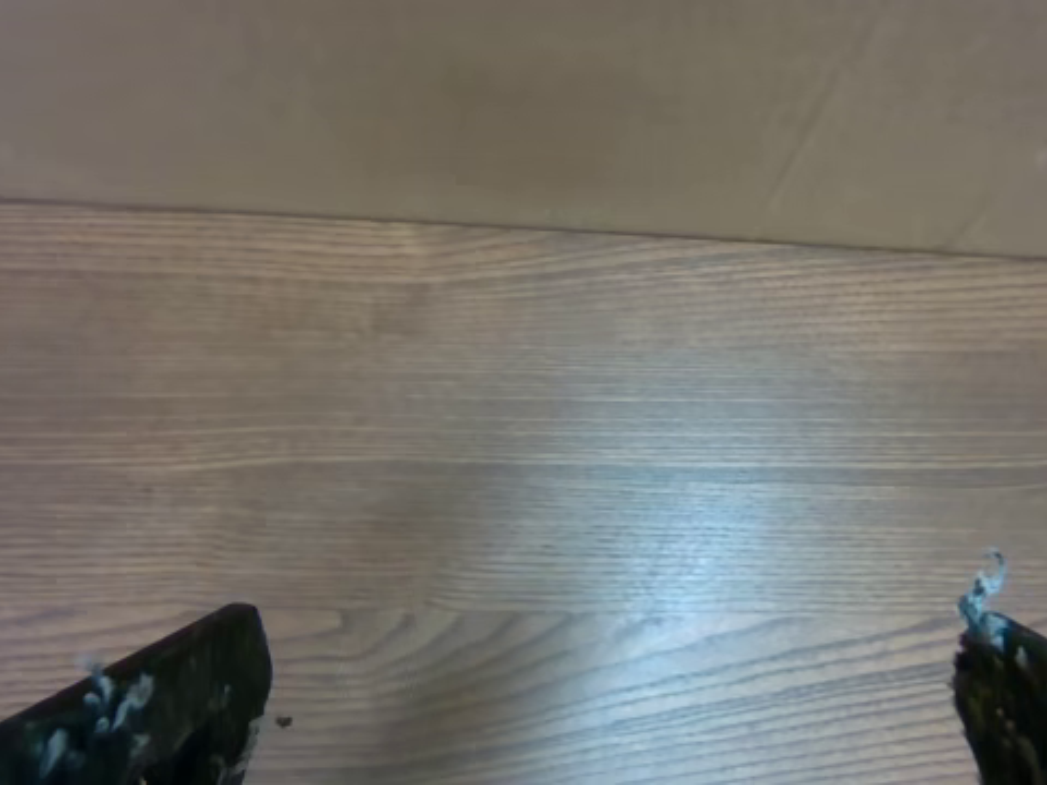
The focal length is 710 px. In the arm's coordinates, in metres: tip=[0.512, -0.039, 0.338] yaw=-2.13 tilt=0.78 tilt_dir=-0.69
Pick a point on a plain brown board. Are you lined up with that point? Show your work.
Plain brown board: pixel (991, 127)
Where the gripper would land if lowered vertically: (537, 631)
Offset right in the image ~ 0.234 m
Offset up in the image ~ 0.267 m
Image right, in the arm's axes = (cos(yaw), sin(yaw)) = (cos(-2.13), sin(-2.13)) = (-0.531, -0.848)
Image up, in the arm's axes = (-sin(yaw), cos(yaw)) = (0.848, -0.531)
Move = offset right * image right + offset up * image up = 0.234 * (-0.531, -0.848) + 0.267 * (0.848, -0.531) = (0.102, -0.340) m
Goal = tip + move = (0.512, -0.039) + (0.102, -0.340) = (0.614, -0.379) m
Distance to move = sqrt(0.102**2 + (-0.340)**2) = 0.355 m
Lined up (within 0.02 m)? 0.355 >= 0.02, so no
